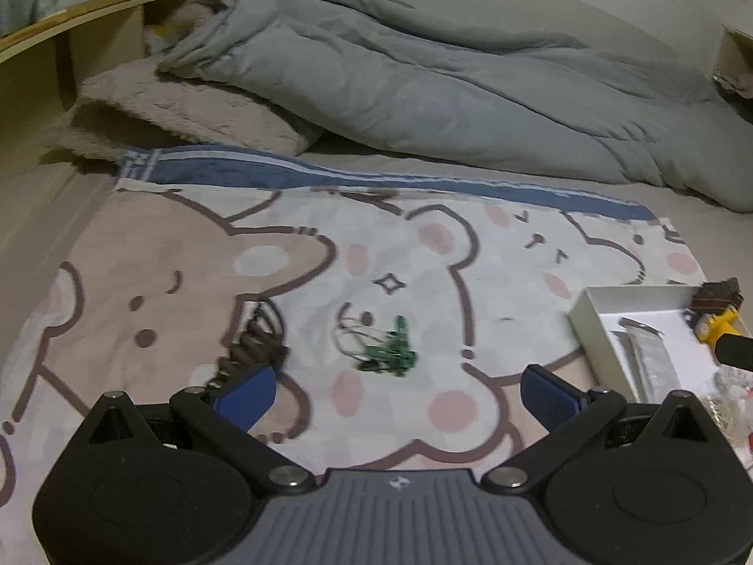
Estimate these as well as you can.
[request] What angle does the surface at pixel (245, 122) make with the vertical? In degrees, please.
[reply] 45
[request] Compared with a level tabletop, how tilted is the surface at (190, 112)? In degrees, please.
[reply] 44
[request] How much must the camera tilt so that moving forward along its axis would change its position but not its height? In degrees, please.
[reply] 48
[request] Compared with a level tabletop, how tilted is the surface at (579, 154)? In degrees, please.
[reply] 51
